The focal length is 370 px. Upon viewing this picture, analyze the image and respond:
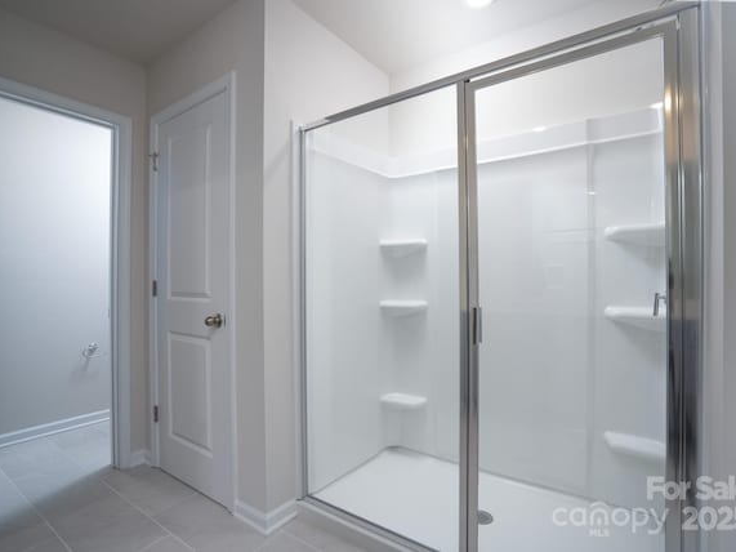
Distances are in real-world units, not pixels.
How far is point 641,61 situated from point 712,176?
2.65 ft

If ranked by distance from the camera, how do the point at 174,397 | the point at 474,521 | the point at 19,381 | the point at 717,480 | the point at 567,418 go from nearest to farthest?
the point at 717,480 → the point at 474,521 → the point at 567,418 → the point at 174,397 → the point at 19,381

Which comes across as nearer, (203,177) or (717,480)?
(717,480)

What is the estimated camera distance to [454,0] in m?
1.82

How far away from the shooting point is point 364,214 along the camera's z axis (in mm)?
2213

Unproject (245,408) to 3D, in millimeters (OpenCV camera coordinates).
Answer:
(-572, 618, 1748)

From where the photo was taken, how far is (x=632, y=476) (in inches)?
62.1

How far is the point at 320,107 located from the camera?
1967 millimetres

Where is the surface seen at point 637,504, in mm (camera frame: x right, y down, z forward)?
(1099, 933, 1527)

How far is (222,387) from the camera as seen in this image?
6.09 feet

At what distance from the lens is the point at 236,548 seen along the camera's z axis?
1.54m

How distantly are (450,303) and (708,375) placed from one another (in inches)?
48.2

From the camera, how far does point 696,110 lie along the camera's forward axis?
3.55 feet

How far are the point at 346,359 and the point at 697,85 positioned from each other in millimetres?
1784

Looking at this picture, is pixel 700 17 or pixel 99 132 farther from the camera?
pixel 99 132

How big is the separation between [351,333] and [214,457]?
93 cm

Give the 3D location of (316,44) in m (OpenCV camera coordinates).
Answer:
(-0.27, -1.21, 1.95)

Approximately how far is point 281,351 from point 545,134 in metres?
1.69

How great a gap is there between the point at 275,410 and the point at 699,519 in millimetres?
1509

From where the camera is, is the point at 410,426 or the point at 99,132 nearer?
the point at 410,426

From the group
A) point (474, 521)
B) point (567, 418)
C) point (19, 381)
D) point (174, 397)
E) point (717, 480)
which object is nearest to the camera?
point (717, 480)

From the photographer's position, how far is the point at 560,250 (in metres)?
1.78

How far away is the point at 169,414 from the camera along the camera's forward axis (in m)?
2.15
